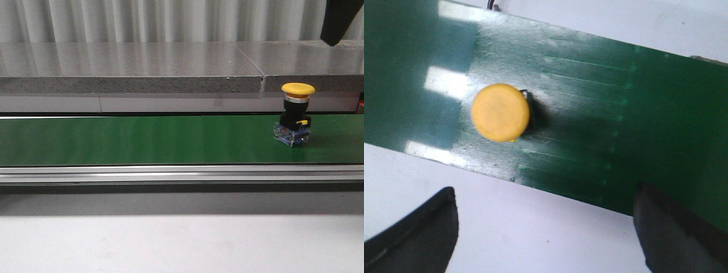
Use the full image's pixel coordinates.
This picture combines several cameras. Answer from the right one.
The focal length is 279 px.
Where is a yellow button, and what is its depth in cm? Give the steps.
Position in the image: (501, 112)
Opposite edges: (503, 83), (503, 142)
Size in pixels = 142 - 83 = 59 px
True size: about 3.7 cm
Distance from the camera = focal length * true size / size in pixels = 279 * 3.7 / 59 = 17.5 cm
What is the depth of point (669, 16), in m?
0.308
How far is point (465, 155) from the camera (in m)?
0.256
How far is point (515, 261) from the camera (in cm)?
33.0
